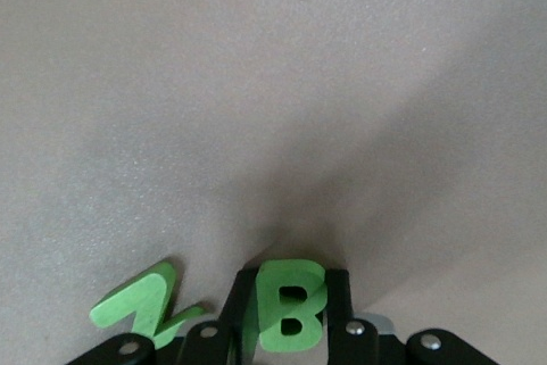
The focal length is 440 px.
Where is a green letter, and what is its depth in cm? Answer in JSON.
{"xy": [289, 285], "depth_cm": 15.3}
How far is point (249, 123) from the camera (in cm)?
14.7
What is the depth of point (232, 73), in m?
0.145
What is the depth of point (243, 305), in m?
0.134
